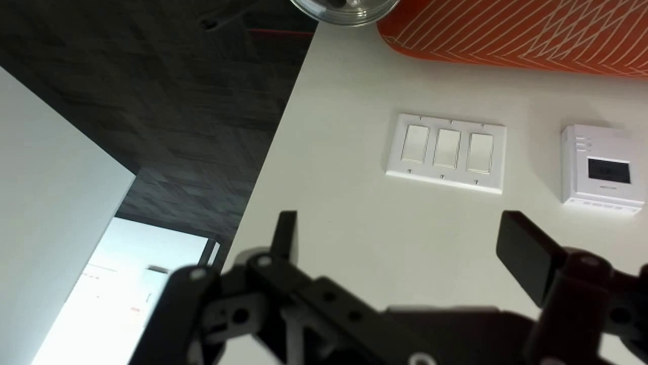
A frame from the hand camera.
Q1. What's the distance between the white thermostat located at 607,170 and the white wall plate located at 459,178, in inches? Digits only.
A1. 7.2

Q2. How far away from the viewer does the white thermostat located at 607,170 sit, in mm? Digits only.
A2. 489

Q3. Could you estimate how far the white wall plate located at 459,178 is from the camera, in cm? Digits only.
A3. 52.7

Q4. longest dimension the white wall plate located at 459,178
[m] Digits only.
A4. 0.163

